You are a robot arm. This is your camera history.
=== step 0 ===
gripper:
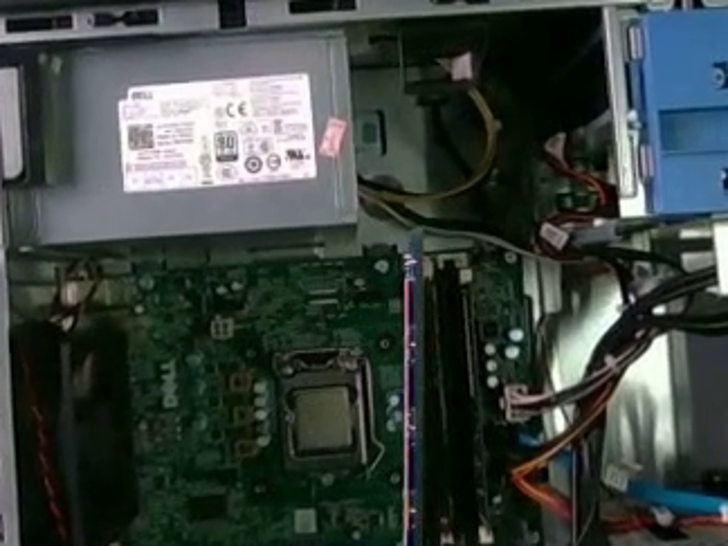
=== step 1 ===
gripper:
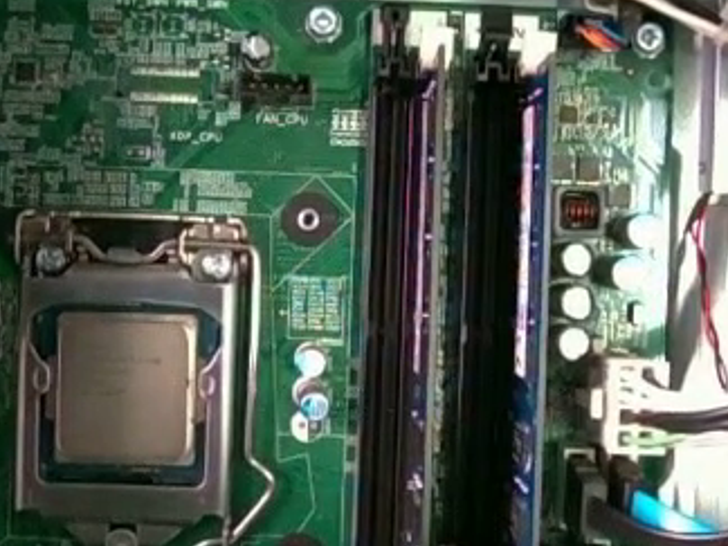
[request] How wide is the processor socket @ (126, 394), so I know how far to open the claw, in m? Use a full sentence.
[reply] To fit around the processor socket @ (126, 394), the fingers should spread 0.029m.
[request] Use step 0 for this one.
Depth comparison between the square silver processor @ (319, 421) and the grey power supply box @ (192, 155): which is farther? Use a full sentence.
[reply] When the square silver processor @ (319, 421) and the grey power supply box @ (192, 155) are compared by camera distance, the farther is the square silver processor.
